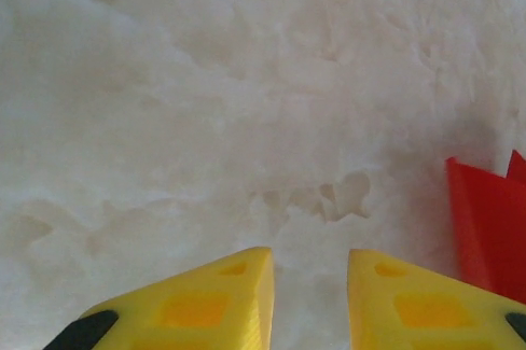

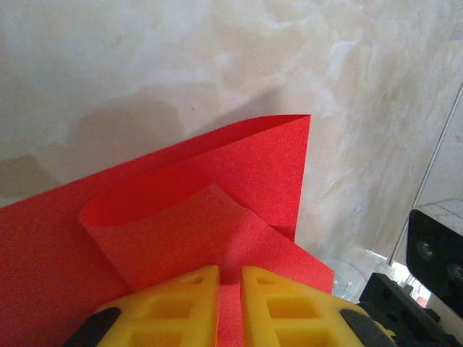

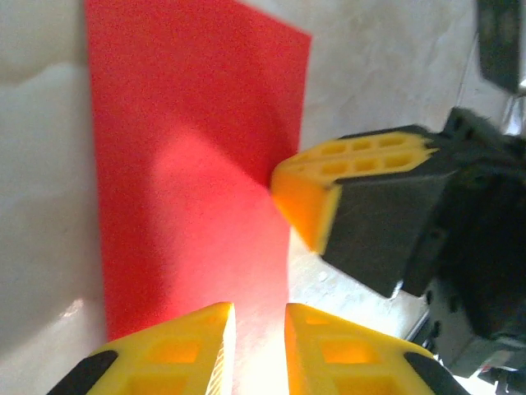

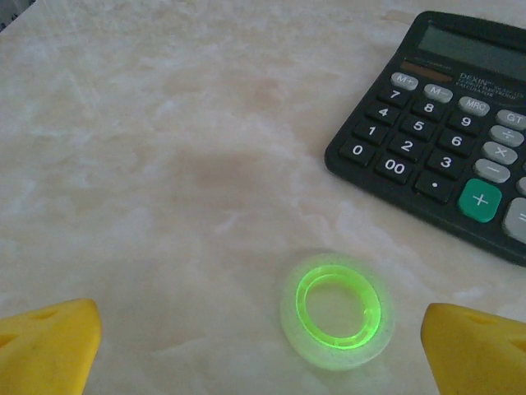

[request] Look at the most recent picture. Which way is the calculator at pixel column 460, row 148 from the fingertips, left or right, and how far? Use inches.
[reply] Right by 4 in.
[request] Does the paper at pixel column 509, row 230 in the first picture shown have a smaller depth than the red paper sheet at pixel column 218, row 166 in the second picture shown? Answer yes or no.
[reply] No.
